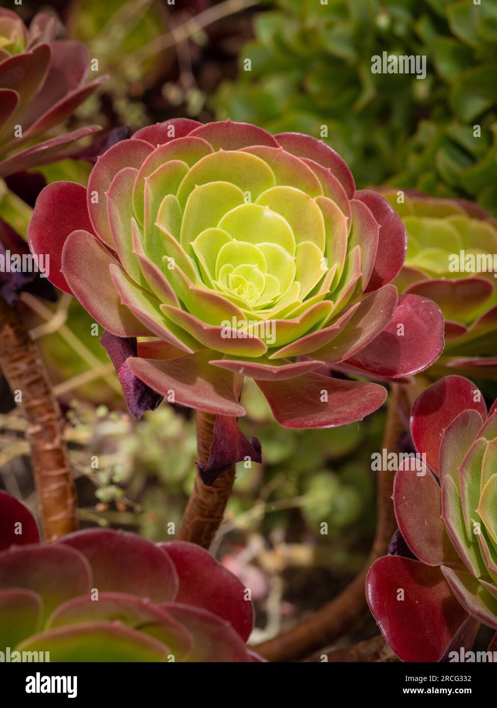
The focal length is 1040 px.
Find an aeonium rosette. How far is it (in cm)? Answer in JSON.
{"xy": [239, 269], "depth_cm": 41.0}
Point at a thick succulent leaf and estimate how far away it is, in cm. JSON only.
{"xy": [98, 644], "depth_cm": 35.2}
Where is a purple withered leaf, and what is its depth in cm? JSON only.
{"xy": [126, 376], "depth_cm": 38.5}
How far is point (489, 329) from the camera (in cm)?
50.7
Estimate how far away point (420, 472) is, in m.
0.41
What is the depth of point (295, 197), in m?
0.41
